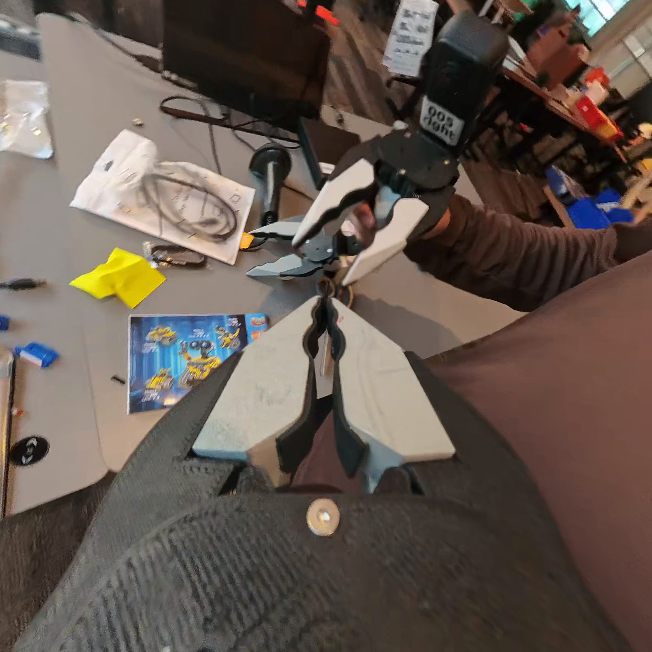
Q1. Are the camera and point [637, 35] less than 300 centimeters apart?
A1. No.

Q2. Point [422, 15] and point [396, 226]: which of them is farther from the lens?
A2. Between point [396, 226] and point [422, 15], the one that lies farther from the camera is point [422, 15].

Q3. By how much does the camera's distance to point [412, 306] exceed its distance to point [434, 205]?
A3. The distance from the camera to point [412, 306] minus the distance to point [434, 205] comes out to 41 centimeters.

Q4. Say which is nearer to the lens: point [534, 208] or point [384, 253].
A4. Looking at point [534, 208] and point [384, 253], what sits nearer the lens is point [384, 253].

Q5. How far off is point [534, 208] from point [422, 15]?
A5. The direct distance between point [422, 15] and point [534, 208] works out to 270 centimeters.

